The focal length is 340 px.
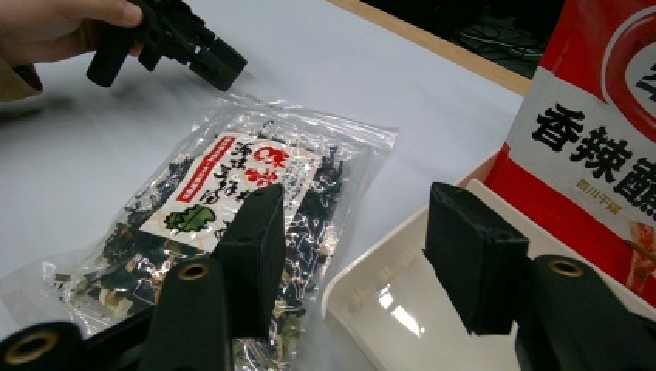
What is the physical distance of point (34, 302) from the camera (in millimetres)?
209

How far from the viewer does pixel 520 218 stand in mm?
207

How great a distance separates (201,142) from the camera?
1.016 feet

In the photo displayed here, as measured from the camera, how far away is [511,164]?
23.8 centimetres

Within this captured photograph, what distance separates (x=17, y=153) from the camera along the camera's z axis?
1.044ft

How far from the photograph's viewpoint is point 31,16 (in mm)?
272

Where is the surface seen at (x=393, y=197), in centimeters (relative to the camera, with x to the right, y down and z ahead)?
(5.8, 1.0, 29.5)

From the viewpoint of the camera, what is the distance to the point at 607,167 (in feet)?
0.62

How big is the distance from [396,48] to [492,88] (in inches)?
5.29

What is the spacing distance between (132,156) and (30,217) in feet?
0.30

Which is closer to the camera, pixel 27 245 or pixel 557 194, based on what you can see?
pixel 557 194

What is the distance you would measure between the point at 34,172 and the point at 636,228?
17.89 inches

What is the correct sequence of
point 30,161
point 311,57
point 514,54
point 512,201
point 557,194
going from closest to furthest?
point 557,194 → point 512,201 → point 30,161 → point 311,57 → point 514,54

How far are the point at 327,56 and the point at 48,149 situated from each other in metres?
0.32

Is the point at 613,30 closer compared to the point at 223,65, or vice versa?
the point at 613,30

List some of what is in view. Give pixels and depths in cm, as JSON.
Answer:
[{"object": "seaweed bag", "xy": [231, 186], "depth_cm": 26.8}]

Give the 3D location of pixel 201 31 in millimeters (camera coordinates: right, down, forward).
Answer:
(-130, -160, 347)

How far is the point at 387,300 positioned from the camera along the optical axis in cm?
23.3
